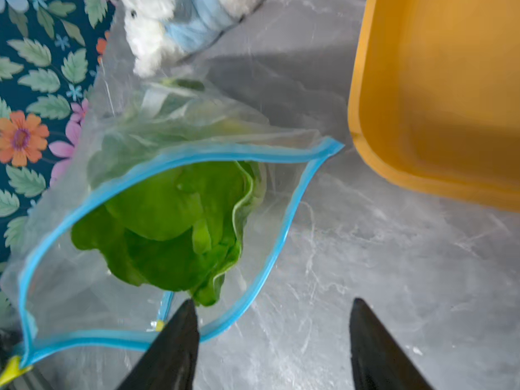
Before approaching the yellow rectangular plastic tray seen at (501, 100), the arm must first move 17 centimeters right and 3 centimeters up.
